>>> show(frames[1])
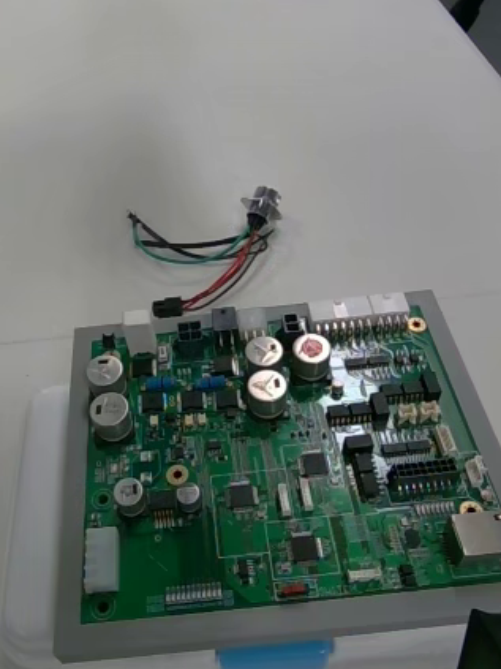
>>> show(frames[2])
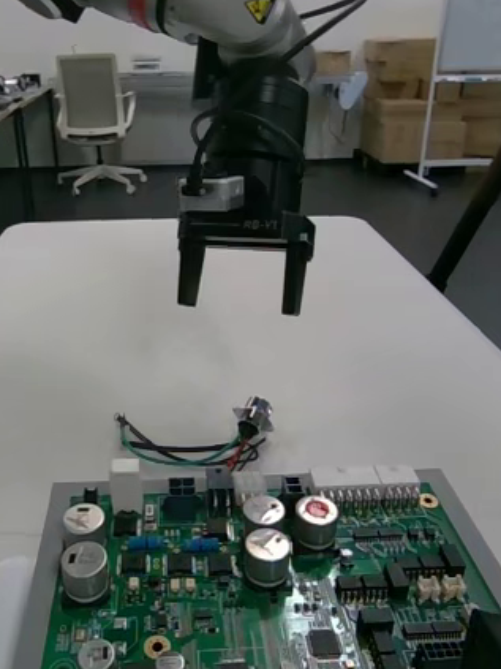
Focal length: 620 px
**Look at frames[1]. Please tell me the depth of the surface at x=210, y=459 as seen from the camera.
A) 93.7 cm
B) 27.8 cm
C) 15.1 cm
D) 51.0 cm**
B

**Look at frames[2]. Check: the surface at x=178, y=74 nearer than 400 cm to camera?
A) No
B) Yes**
A

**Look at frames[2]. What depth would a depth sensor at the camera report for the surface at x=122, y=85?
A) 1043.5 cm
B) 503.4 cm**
B

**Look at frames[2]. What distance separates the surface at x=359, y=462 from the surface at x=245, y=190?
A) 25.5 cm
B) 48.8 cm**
A

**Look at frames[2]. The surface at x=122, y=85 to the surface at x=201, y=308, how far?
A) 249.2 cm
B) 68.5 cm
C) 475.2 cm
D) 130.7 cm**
C

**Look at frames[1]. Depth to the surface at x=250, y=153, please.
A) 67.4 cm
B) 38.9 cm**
A

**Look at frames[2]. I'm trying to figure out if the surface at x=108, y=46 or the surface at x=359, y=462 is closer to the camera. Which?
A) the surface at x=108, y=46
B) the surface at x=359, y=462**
B

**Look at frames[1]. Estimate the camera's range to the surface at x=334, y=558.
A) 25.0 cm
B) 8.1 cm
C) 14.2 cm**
A

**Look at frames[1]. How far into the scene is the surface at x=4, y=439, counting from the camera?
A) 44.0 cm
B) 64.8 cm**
A

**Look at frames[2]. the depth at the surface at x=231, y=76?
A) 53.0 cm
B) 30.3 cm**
A

